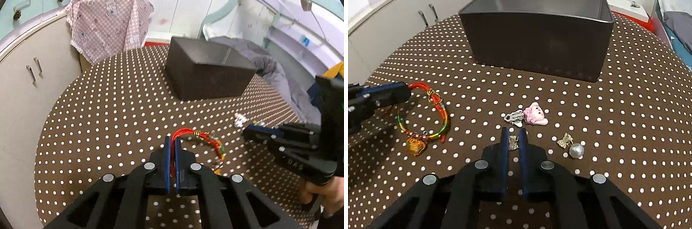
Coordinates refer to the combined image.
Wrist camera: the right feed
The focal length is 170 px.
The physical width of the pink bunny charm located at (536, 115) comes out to 17 mm.
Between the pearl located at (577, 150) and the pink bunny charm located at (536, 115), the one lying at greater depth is the pink bunny charm.
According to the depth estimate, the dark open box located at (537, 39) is 138 mm from the camera.
